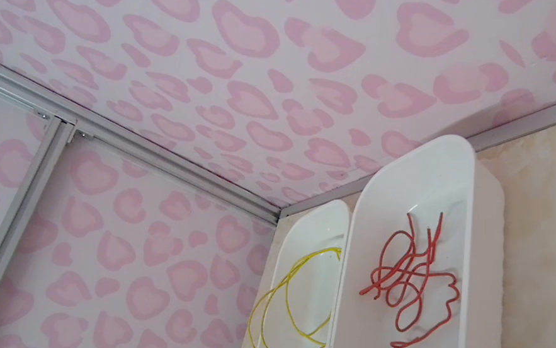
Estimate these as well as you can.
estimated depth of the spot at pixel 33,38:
64.5 cm
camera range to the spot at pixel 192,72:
57.9 cm
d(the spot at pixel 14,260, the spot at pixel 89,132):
22.4 cm
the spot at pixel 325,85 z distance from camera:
50.2 cm
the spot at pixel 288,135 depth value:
62.7 cm
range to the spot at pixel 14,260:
71.2 cm
